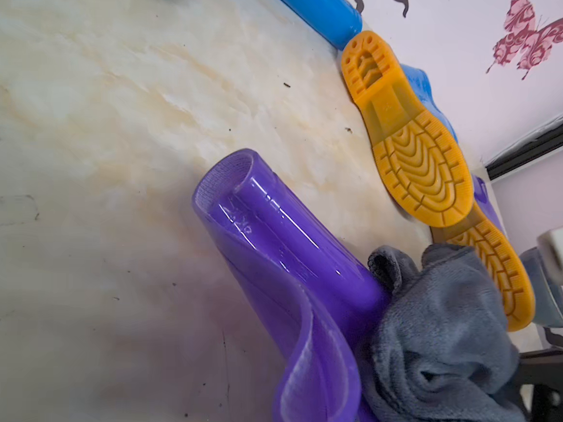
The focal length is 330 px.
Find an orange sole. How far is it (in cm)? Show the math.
Position in the image: (423, 169)
Edges: (350, 41), (455, 224)
Size in pixels = sqrt((455 - 350)^2 + (224 - 41)^2) = 211 px
Real size: about 24.0 cm
Distance from the camera = focal length * real size / size in pixels = 330 * 24.0 / 211 = 37.5 cm
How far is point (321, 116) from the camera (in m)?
0.341
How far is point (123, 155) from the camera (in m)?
0.175
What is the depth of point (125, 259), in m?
0.157
